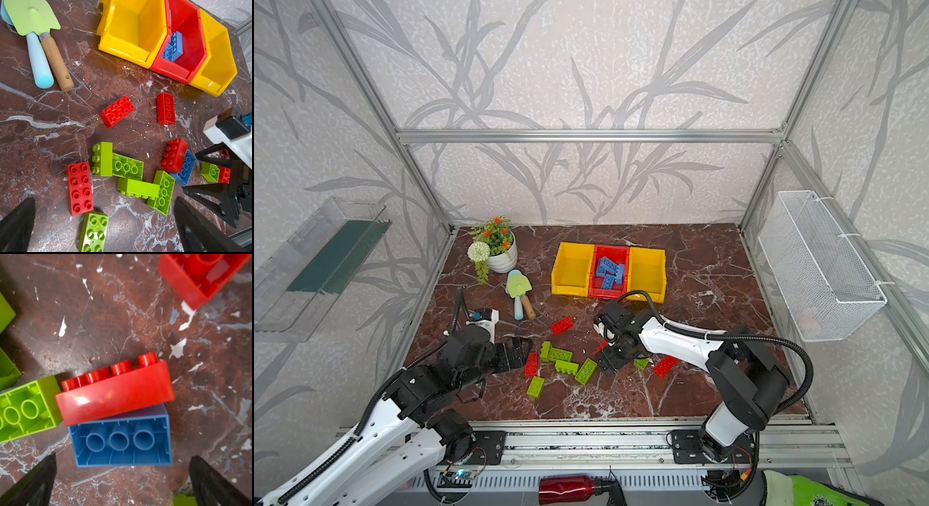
Q: Which object lies further away from the lens, the spot at (216, 128) or the long red lego at pixel (80, 189)? Tell me briefly.
A: I'd go with the spot at (216, 128).
Q: I'd like to know the distance between the spot at (216, 128) and the spot at (235, 234). I need it in centimetres. Tell me briefly.
A: It comes to 32.4 centimetres.
Q: How far from the long red lego at pixel (80, 189) is the spot at (227, 178) in centimetres? Tell me briefly.
A: 36.7 centimetres
Q: Which one's further back, the spot at (100, 172) or the spot at (227, 178)? Tell me briefly.
A: Farther: the spot at (227, 178)
